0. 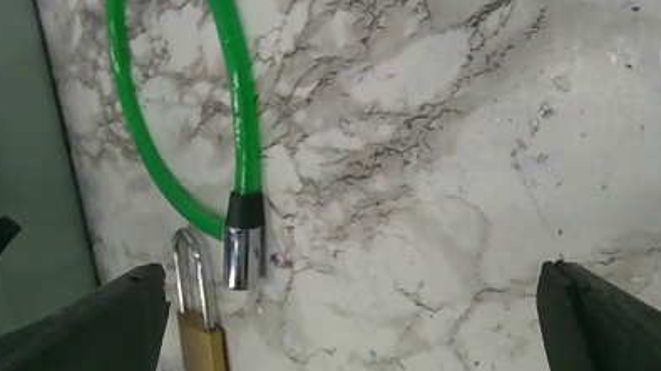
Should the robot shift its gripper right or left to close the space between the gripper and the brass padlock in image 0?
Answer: left
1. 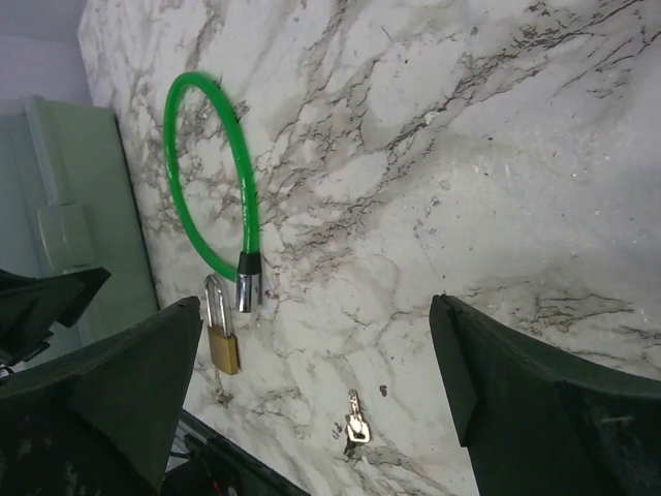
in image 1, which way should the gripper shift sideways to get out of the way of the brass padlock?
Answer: right
